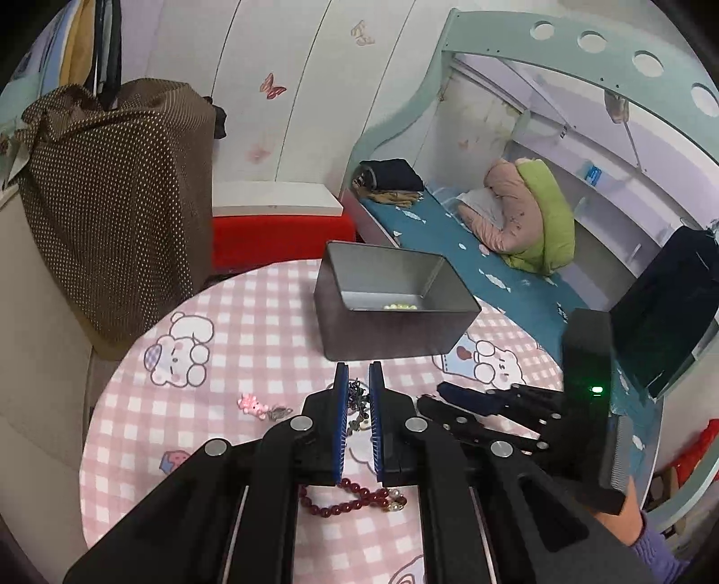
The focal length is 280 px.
distance from camera to the spot at [334, 192]? Give it in centimetres. Roughly is fine. Format: JSON

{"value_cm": 153}

Has the spot at [334, 433] got more than 5 cm of space between it and the camera? Format: JSON

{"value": true}

Could you tell me how far apart the spot at [334, 433] and the spot at [484, 312] really are? Give it in centimetres. Roughly is fine. Format: JSON

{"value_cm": 36}

